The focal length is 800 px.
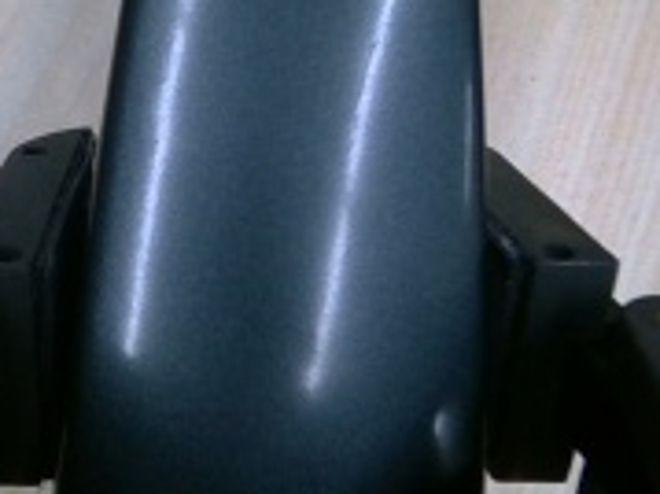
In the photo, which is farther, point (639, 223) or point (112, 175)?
point (639, 223)

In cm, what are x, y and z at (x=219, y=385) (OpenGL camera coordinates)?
(-1.1, -1.4, -7.9)

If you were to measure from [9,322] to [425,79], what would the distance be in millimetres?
50

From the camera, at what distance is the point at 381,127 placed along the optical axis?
0.086 metres

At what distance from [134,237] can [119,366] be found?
1.3 cm

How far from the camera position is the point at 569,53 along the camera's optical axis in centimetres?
17.5

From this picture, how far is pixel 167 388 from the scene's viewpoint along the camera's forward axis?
0.258 feet

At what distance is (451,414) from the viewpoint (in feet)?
0.277

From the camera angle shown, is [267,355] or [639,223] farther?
[639,223]

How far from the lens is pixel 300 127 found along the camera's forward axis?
0.084 m

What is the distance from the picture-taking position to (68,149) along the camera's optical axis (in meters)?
0.097

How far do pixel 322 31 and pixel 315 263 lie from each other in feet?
0.082

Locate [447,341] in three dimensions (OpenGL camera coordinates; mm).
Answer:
(11, -9, -85)

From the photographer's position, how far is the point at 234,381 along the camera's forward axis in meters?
0.079

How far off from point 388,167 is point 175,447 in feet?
0.117

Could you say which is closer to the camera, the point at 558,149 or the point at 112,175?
the point at 112,175

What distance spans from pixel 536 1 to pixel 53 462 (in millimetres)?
141

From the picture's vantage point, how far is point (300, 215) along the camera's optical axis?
0.270 ft

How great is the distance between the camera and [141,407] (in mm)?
78

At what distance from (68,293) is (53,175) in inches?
0.61

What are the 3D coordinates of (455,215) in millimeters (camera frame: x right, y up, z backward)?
(13, 3, -87)
